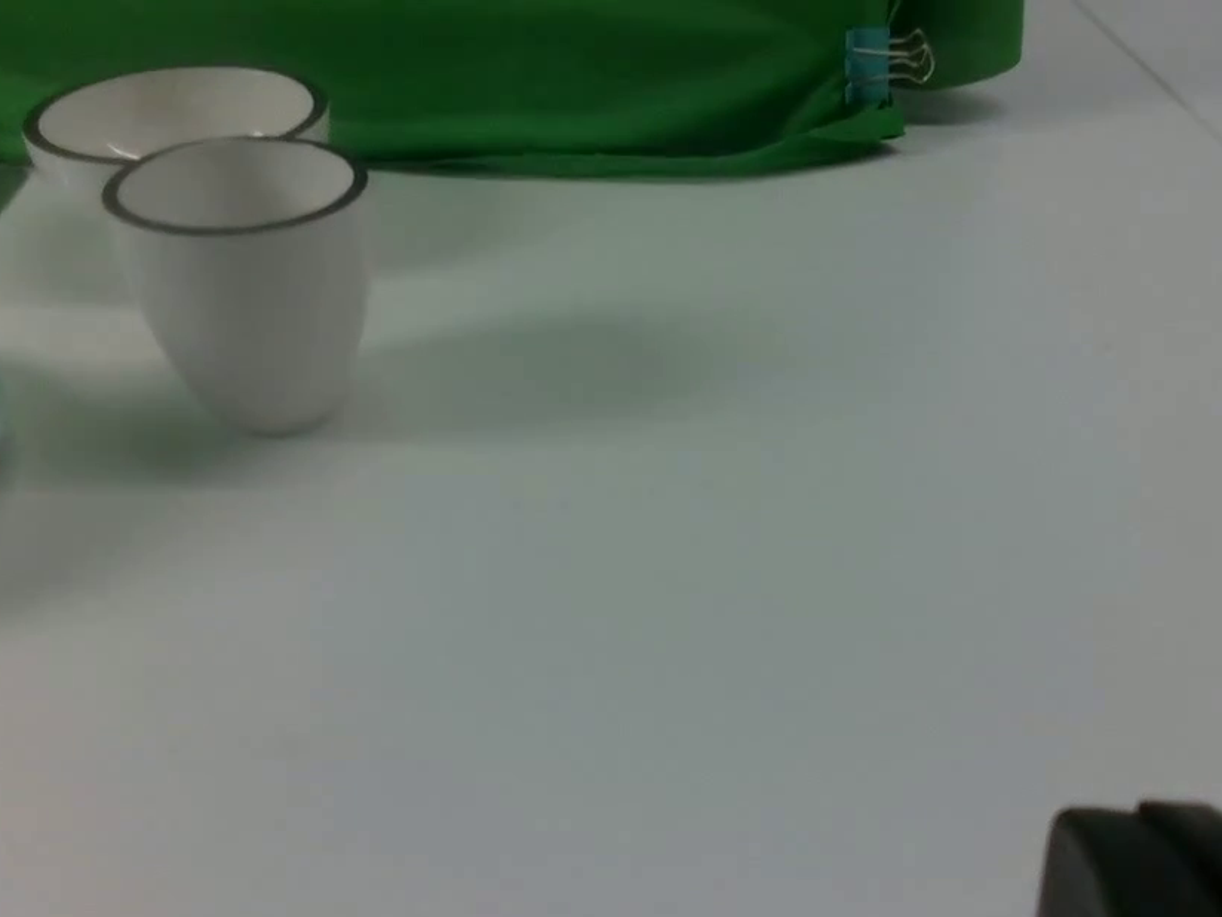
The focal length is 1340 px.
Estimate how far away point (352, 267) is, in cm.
41.0
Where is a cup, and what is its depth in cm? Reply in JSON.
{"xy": [252, 287], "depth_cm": 38.9}
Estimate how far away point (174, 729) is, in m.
0.333
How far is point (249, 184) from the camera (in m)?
0.429
